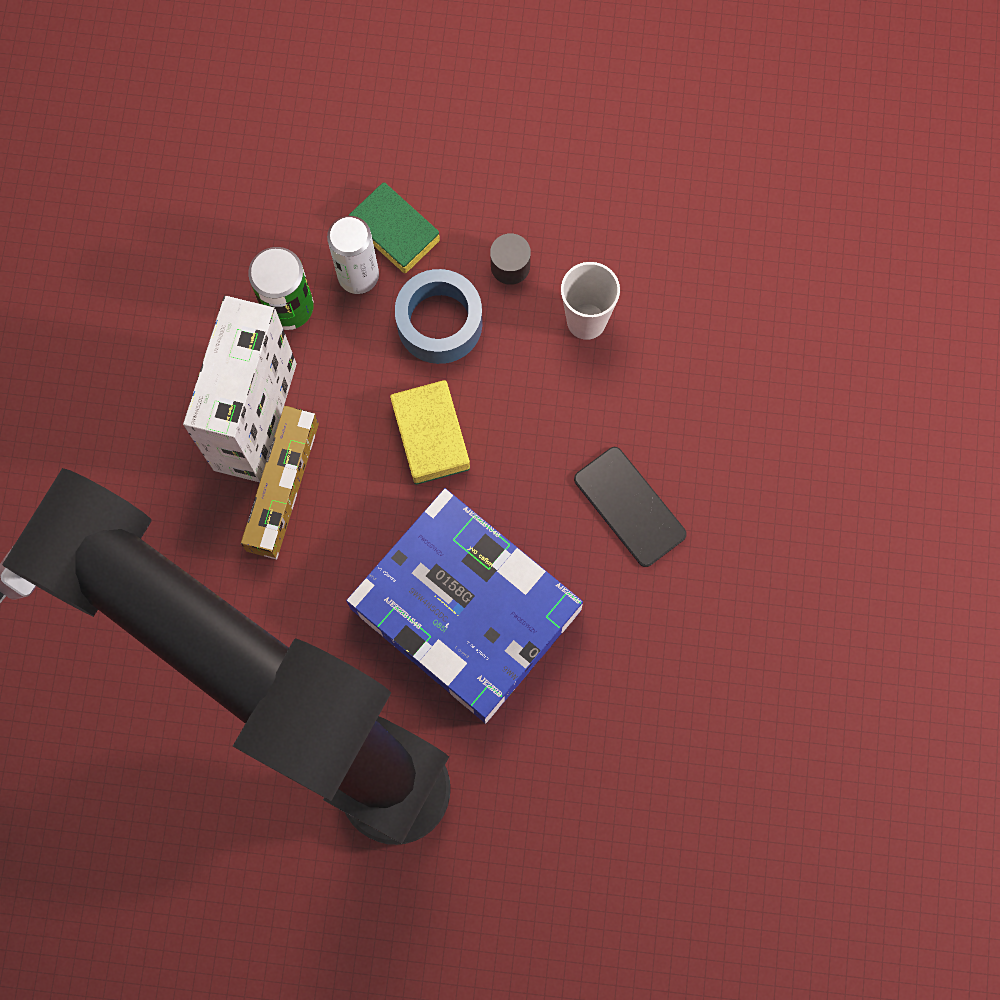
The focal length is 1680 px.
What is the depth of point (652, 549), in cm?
206.4
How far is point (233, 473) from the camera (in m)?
2.08
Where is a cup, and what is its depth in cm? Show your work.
Location: (589, 298)
Opposite edges: (570, 331), (602, 264)
Size in pixels = sqrt((602 - 570)^2 + (331 - 264)^2) = 74 px
Actual size ≈ 9.6 cm
Depth = focal length * actual size / size in pixels = 1680 * 9.6 / 74 = 217.9 cm
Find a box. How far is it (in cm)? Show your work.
Location: (280, 482)
Opposite edges: (258, 553), (302, 410)
Size in pixels = sqrt((302 - 258)^2 + (553 - 410)^2) = 150 px
Actual size ≈ 18.4 cm
Depth = focal length * actual size / size in pixels = 1680 * 18.4 / 150 = 206.1 cm
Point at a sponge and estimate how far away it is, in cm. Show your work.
Location: (396, 227)
Opposite edges: (366, 198), (423, 255)
Size in pixels = sqrt((423 - 366)^2 + (255 - 198)^2) = 81 px
Actual size ≈ 10.8 cm
Depth = focal length * actual size / size in pixels = 1680 * 10.8 / 81 = 224.0 cm
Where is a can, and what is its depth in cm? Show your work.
Location: (353, 254)
Opposite edges: (333, 259), (373, 250)
Size in pixels = sqrt((373 - 333)^2 + (259 - 250)^2) = 41 px
Actual size ≈ 5.0 cm
Depth = focal length * actual size / size in pixels = 1680 * 5.0 / 41 = 204.9 cm
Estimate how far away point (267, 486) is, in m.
2.05
